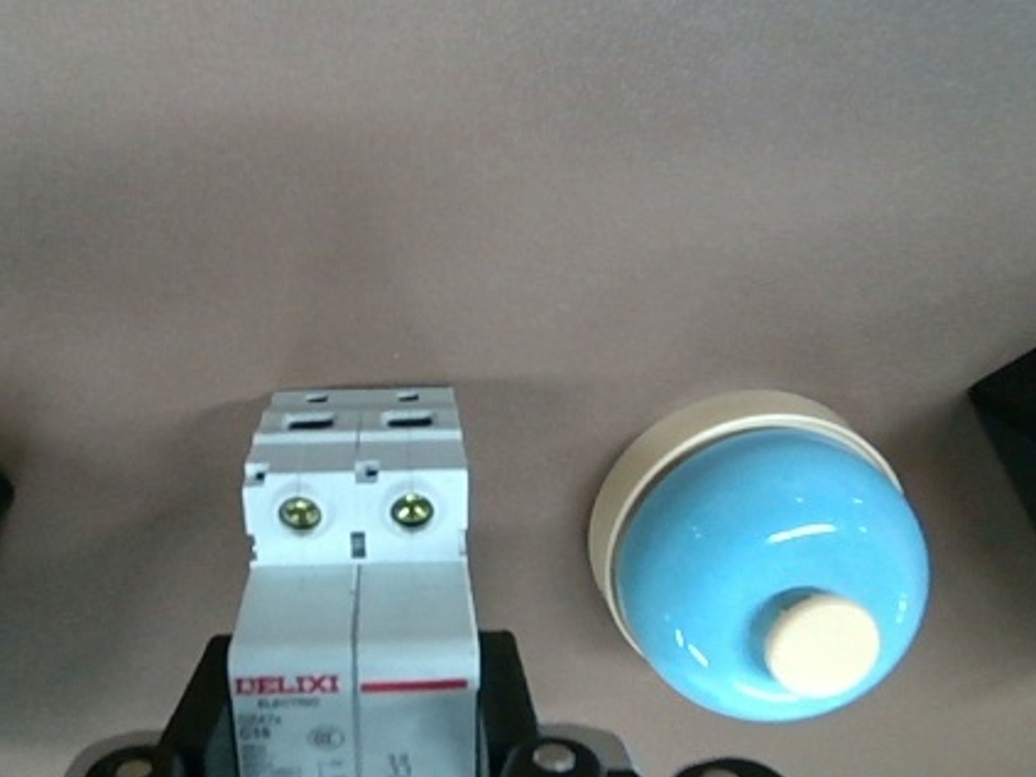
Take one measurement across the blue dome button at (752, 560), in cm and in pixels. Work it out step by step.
Real size ≈ 5.9 cm
Opposite edges: (618, 628), (903, 486)
Apparent size = sqrt((903 - 618)^2 + (628 - 486)^2) = 318 px
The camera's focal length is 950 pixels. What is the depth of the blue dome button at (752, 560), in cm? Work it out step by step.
Distance from the camera = focal length * real size / apparent size = 950 * 5.9 / 318 = 17.6 cm
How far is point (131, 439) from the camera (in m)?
0.190
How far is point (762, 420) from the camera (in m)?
0.184
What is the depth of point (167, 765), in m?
0.116
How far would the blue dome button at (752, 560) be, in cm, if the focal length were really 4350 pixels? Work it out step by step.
Distance from the camera = focal length * real size / apparent size = 4350 * 5.9 / 318 = 80.7 cm
